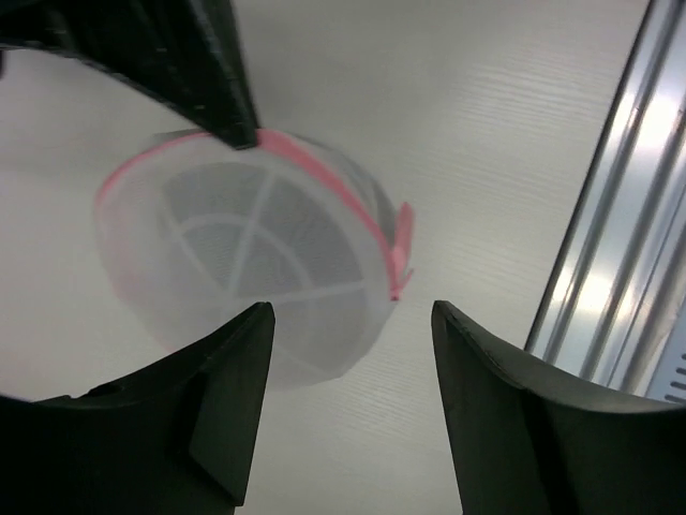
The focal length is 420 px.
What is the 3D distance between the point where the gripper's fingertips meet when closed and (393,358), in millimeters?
203

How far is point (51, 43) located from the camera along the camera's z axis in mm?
173

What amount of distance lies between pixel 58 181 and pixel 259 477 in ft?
1.023

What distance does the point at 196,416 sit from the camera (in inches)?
3.10

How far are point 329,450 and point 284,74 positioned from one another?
0.309 metres

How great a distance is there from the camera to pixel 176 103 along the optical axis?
188 millimetres

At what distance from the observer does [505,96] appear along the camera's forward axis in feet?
1.000

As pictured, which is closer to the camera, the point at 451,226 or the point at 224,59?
the point at 224,59

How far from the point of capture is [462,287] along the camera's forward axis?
1.068 feet

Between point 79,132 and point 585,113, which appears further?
point 79,132

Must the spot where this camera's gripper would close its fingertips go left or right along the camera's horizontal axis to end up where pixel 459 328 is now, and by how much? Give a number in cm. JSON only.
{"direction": "right", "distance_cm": 2.9}

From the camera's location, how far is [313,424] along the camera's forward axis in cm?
35.5

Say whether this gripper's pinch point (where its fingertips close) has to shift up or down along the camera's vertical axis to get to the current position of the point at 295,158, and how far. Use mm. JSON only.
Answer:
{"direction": "up", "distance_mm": 69}

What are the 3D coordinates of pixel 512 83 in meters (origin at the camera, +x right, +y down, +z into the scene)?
(0.120, -0.127, 0.303)

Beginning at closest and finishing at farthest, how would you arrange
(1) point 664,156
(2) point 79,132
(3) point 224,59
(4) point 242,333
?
(4) point 242,333
(3) point 224,59
(1) point 664,156
(2) point 79,132

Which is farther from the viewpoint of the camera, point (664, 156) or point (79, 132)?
point (79, 132)

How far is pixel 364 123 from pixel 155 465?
0.292 metres

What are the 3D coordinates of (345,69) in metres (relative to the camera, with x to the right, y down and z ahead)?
(-0.002, -0.143, 0.316)

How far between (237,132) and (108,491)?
0.541 ft

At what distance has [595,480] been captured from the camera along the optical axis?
0.179 ft

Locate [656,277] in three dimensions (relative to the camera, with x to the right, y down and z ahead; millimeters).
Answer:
(227, 14, 305)

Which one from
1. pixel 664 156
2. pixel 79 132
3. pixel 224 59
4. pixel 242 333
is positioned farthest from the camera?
pixel 79 132

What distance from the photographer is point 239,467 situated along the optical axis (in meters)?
0.108

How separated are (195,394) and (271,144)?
0.152m

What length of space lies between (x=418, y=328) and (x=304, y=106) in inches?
7.70

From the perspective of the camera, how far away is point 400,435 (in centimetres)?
34.6

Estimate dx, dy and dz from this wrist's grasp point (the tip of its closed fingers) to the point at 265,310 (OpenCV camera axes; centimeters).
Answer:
(-2.8, -0.2, -1.2)
